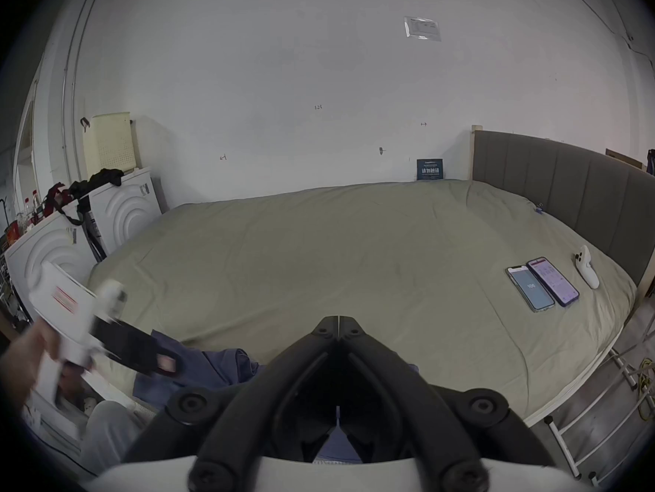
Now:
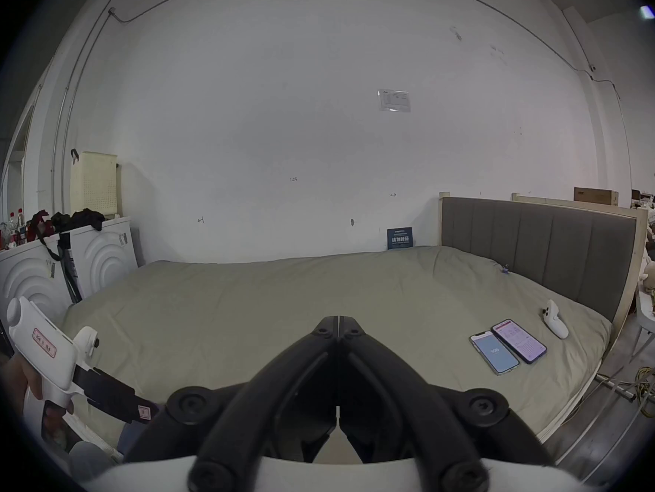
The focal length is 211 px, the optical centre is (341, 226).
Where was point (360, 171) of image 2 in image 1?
[388, 99]
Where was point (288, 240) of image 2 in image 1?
[314, 170]
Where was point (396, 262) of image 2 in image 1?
[427, 192]
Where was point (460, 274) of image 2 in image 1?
[493, 208]
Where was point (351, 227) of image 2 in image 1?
[380, 156]
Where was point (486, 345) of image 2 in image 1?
[523, 279]
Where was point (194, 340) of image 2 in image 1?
[220, 272]
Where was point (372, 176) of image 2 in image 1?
[401, 104]
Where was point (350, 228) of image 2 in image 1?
[378, 156]
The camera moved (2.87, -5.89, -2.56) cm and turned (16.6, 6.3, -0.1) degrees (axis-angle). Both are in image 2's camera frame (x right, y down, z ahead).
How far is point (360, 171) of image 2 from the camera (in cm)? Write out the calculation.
In image 1: (388, 99)
Lens distortion: too large to triangulate
Depth by eye ~ 124.2 cm
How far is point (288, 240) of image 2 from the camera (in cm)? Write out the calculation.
In image 1: (314, 170)
Lens distortion: small
Without the rotation = (314, 170) rotated by (-16.6, -6.3, 0.1) degrees = (291, 232)
Disparity in y = 232 - 240 = -8 px, too small to triangulate
Depth by eye ~ 124.3 cm
